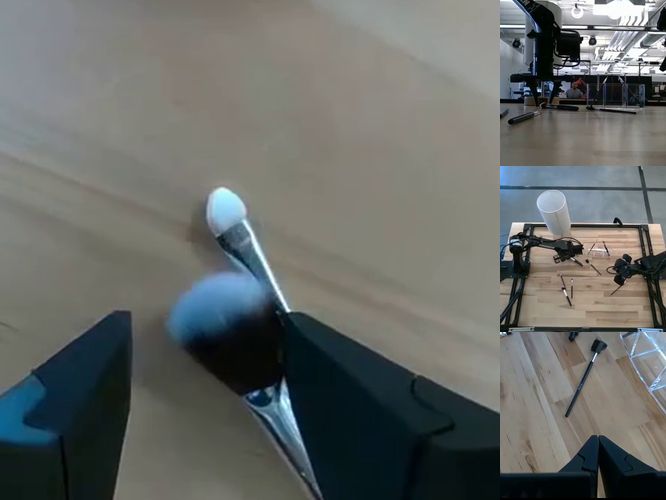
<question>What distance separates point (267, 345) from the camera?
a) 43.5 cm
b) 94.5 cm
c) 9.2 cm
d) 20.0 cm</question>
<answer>c)</answer>
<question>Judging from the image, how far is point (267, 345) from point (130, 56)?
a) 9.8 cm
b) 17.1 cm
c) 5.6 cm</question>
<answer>c)</answer>
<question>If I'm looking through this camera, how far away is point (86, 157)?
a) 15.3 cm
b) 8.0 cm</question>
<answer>b)</answer>
